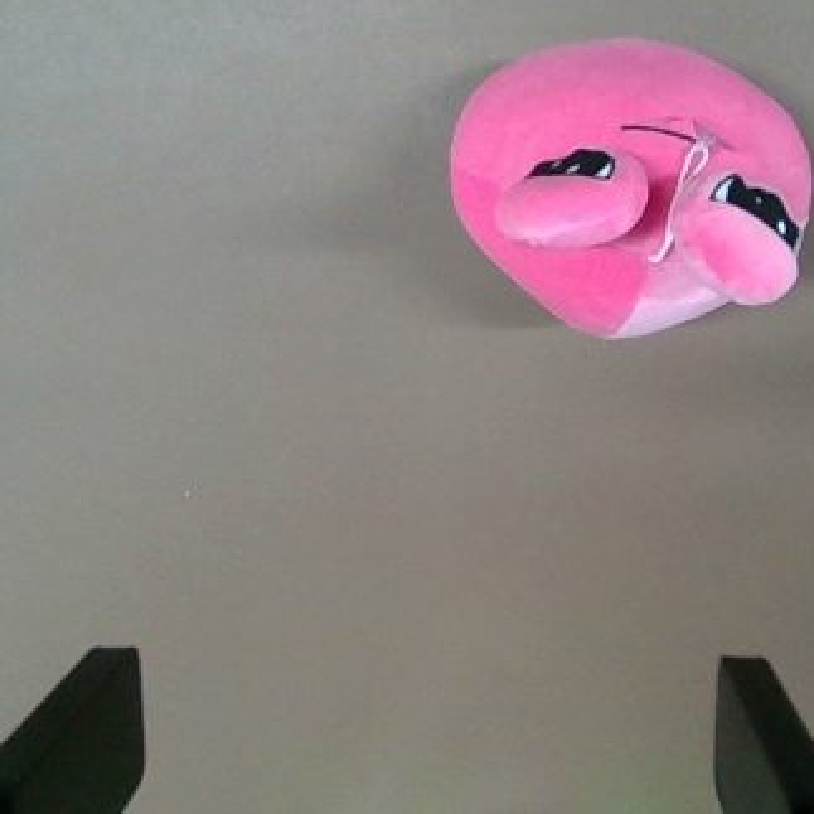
<question>What's the straight-line gap from fingertip to the round hot-pink plush toy?</question>
<answer>The fingertips are 268 millimeters from the round hot-pink plush toy.</answer>
